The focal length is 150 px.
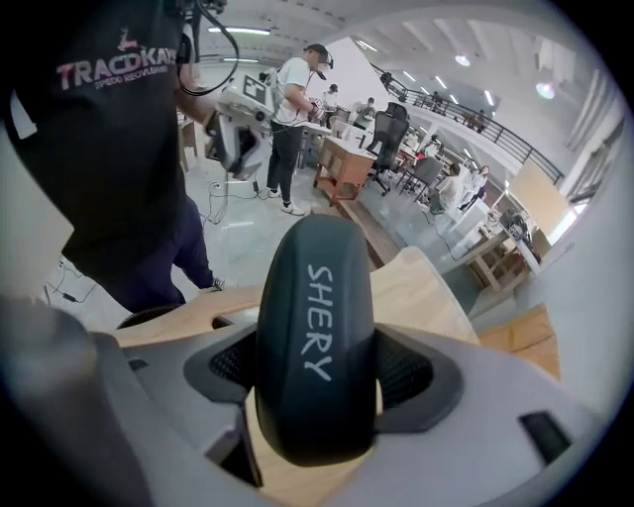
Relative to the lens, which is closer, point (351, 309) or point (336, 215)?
point (351, 309)

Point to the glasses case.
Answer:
[315, 333]

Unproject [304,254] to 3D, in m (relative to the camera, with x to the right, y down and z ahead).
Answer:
(-0.007, 0.004, 0.095)

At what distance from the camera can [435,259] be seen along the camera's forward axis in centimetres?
144.6

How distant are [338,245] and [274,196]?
1911 millimetres

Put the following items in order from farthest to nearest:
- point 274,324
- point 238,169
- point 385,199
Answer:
point 385,199 > point 238,169 > point 274,324

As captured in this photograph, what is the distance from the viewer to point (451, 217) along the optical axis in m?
2.411

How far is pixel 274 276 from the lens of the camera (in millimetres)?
96

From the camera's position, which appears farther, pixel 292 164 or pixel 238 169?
pixel 292 164

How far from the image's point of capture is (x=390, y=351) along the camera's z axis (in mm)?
74

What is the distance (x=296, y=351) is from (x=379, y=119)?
7.515 feet

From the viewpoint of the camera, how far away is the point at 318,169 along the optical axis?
6.564ft

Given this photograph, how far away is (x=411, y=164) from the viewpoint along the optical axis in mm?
1954

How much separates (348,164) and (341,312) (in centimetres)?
171.8

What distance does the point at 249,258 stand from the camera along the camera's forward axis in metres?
1.209

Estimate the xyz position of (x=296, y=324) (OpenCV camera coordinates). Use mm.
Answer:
(-10, 40, 74)

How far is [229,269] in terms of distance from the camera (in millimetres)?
1100
